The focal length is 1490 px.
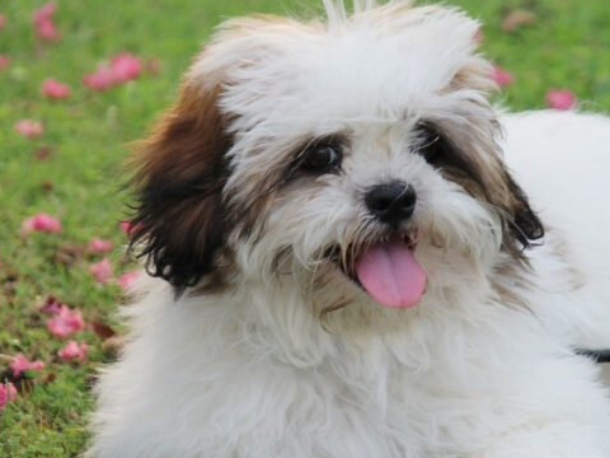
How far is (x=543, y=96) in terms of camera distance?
6.56 metres

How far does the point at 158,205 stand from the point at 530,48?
426cm

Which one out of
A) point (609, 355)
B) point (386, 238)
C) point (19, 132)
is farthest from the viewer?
point (19, 132)

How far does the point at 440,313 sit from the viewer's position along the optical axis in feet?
11.1

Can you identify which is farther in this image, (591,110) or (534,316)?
(591,110)

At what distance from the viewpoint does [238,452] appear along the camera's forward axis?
341 centimetres

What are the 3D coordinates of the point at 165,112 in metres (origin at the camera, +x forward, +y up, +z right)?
(3.44, 0.27, -0.32)

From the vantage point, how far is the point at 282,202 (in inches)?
121

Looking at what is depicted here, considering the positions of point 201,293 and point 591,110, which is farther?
point 591,110

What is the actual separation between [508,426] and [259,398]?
58 cm

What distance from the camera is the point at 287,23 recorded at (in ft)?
10.8

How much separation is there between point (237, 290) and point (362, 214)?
17.3 inches

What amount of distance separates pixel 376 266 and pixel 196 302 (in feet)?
1.62

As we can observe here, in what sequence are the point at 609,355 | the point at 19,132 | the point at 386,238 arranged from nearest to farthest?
1. the point at 386,238
2. the point at 609,355
3. the point at 19,132

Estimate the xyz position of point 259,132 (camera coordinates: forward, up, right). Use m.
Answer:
(3.06, 0.20, -0.09)

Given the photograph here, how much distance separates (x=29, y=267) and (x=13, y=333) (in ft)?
1.58

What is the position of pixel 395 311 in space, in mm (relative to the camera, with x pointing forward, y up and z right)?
(3279, -180, 200)

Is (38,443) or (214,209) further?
(38,443)

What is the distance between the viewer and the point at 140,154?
341 centimetres

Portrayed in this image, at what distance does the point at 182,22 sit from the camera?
24.8ft

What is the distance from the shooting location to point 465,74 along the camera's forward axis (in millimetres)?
3209

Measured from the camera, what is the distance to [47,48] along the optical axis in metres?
7.34

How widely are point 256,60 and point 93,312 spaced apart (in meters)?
1.77
